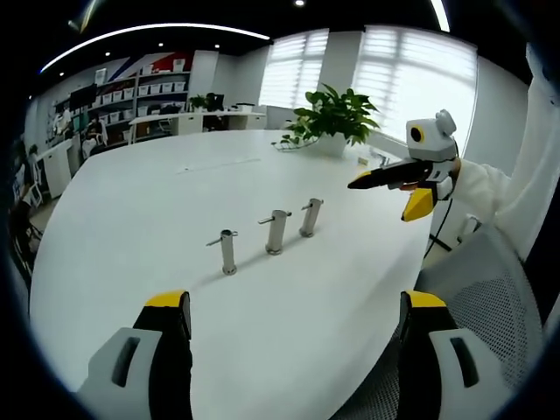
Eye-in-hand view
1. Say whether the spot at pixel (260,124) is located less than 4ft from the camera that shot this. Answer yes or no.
no
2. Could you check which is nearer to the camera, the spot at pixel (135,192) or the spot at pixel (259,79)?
Looks like the spot at pixel (135,192).
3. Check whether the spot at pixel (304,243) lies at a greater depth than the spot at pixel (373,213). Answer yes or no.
no
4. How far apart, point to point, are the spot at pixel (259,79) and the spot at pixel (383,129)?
roughly 10.6ft
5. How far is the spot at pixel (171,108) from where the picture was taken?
Somewhere near 8.0ft.
